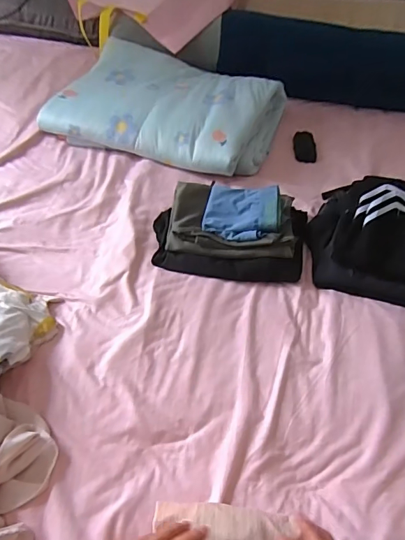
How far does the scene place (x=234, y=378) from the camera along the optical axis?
2.110ft

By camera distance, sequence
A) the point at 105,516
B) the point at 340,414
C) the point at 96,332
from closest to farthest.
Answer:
the point at 105,516 → the point at 340,414 → the point at 96,332

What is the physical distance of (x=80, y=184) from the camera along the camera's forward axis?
0.96 meters

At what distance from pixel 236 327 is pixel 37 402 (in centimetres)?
33.4

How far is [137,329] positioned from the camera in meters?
0.69

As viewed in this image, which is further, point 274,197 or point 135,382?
point 274,197

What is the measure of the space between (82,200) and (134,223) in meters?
0.14

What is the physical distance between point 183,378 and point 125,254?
275 millimetres

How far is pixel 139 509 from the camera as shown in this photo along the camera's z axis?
50.8cm

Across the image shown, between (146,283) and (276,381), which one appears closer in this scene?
(276,381)

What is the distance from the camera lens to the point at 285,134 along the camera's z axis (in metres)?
1.17

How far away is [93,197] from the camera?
0.93 metres

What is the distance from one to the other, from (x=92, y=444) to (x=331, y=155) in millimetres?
898

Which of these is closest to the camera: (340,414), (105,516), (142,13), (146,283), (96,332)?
(105,516)

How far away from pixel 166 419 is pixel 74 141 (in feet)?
2.48

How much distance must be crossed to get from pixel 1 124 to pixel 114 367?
0.81 metres

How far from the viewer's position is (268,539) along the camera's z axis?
470mm

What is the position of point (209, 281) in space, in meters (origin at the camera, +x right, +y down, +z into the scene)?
(0.012, 0.024, 0.780)

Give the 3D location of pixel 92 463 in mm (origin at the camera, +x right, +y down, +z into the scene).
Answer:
(-148, 260, 542)

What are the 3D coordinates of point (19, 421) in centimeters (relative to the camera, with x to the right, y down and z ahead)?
(-26.0, 21.6, 57.8)

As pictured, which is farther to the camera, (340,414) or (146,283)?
(146,283)

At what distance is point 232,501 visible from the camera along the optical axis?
52.4 cm

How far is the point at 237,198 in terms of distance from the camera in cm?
85.8
